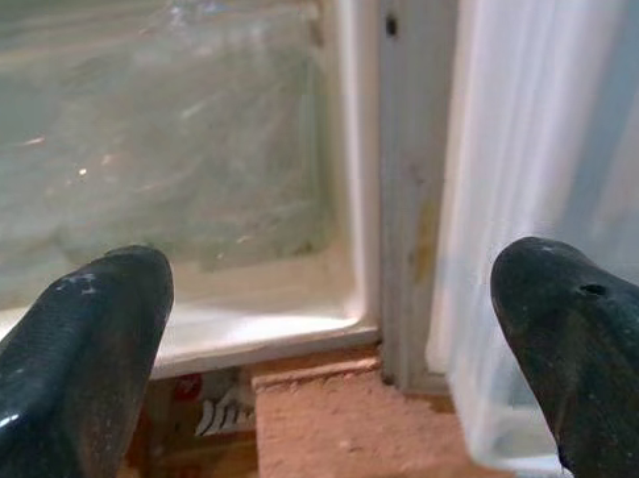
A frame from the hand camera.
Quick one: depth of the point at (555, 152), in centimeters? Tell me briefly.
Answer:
Around 17 cm.
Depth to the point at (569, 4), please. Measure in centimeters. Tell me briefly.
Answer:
14 cm from the camera.
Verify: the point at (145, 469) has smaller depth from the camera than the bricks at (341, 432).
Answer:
no
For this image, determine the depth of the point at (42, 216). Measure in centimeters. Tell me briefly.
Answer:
Close to 42 cm.
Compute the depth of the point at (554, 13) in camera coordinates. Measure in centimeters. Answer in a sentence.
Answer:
The depth is 15 cm.
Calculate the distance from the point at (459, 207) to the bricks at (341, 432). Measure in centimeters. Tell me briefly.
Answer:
~24 cm
